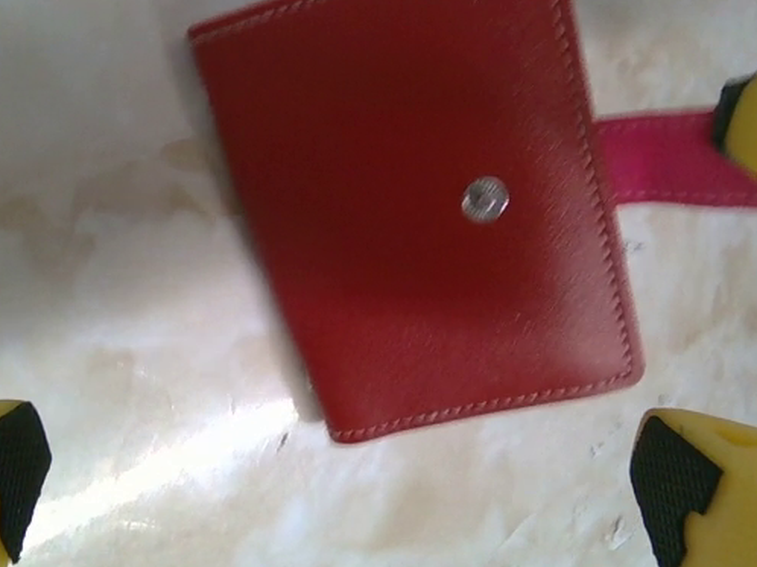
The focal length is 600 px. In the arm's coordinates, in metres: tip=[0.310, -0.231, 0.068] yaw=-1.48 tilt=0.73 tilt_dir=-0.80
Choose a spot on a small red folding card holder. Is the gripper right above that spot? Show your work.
Small red folding card holder: at (414, 142)
Spot straight below the gripper: (203, 358)
Offset right in the image ≈ 0.032 m
Offset up in the image ≈ 0.048 m
Image right, in the arm's axes = (cos(yaw), sin(yaw)) = (cos(-1.48), sin(-1.48)) = (0.091, -0.996)
Image up, in the arm's axes = (-sin(yaw), cos(yaw)) = (0.996, 0.091)
Move = offset right · image right + offset up · image up = 0.032 · (0.091, -0.996) + 0.048 · (0.996, 0.091) = (0.051, -0.028) m
New position = tip + move = (0.310, -0.231) + (0.051, -0.028) = (0.361, -0.259) m
Distance to move = √(0.051² + (-0.028)²) = 0.058 m
Lined up (within 0.02 m)? 0.058 ≥ 0.02, so no
